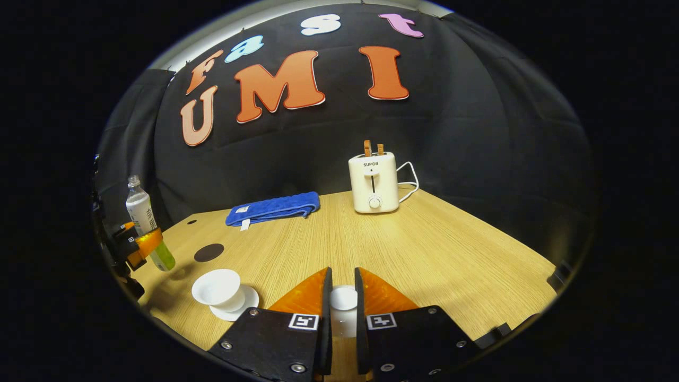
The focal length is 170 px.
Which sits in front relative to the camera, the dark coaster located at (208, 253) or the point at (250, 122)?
dark coaster located at (208, 253)

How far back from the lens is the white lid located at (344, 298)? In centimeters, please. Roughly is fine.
10

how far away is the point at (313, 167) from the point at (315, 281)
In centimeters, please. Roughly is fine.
57

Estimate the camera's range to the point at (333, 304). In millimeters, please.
97

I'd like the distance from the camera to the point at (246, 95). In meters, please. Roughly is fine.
0.50

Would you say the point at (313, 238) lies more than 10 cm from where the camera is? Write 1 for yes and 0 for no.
1

